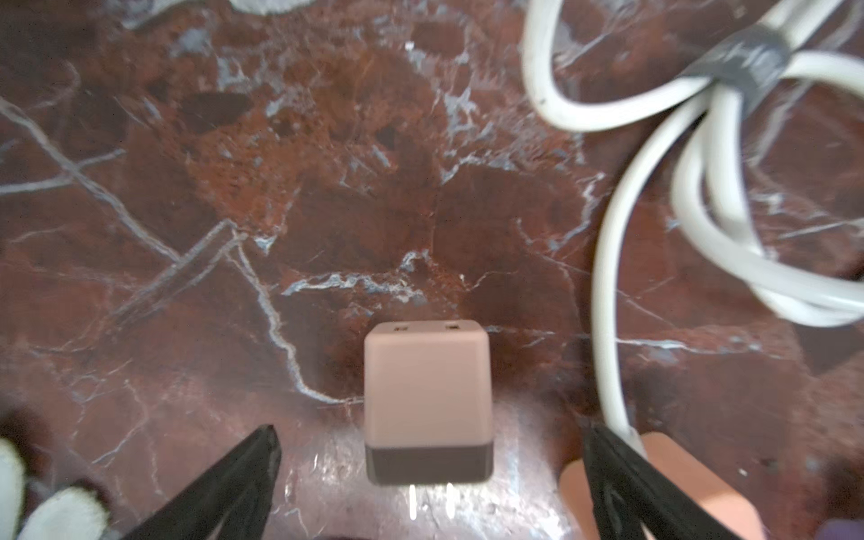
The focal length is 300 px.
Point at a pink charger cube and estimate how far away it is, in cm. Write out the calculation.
Location: (427, 397)
Edge pixels: (363, 407), (492, 401)
Size in pixels = sqrt((492 - 363)^2 + (407 - 401)^2) = 129 px
Physical size: about 4.0 cm
Depth = focal length * physical size / size in pixels = 300 * 4.0 / 129 = 9.3 cm
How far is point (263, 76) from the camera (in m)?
0.116
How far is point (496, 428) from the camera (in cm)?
12.0
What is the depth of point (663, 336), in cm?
11.9
